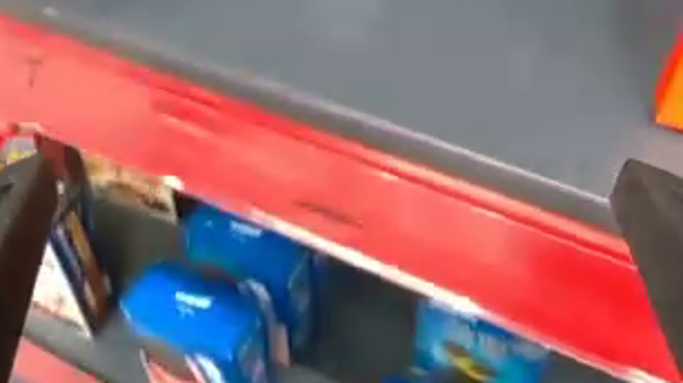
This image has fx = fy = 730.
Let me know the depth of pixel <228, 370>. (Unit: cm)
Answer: 53
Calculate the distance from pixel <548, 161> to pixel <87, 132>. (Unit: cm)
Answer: 18
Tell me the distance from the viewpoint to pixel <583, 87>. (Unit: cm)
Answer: 25
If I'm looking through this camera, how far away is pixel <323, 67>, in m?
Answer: 0.26
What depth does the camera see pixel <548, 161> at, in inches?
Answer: 9
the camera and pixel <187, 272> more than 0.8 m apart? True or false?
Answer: False.
